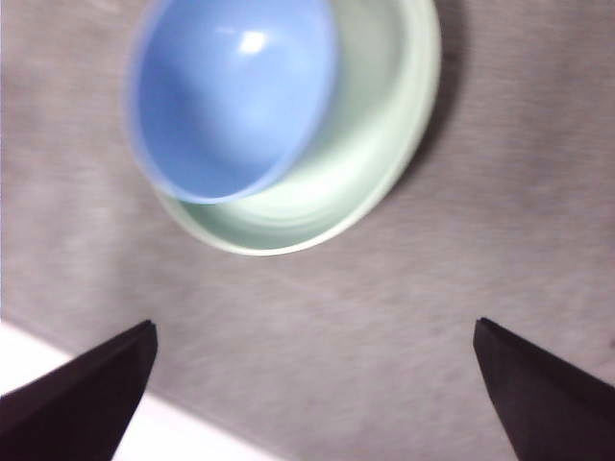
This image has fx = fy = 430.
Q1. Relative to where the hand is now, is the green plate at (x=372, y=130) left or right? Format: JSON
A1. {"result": "right"}

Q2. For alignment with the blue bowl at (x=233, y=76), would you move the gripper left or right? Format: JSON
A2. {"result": "left"}

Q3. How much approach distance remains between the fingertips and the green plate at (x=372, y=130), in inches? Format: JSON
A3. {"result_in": 6.1}

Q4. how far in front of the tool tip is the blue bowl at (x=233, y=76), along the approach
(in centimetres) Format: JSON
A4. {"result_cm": 21.1}

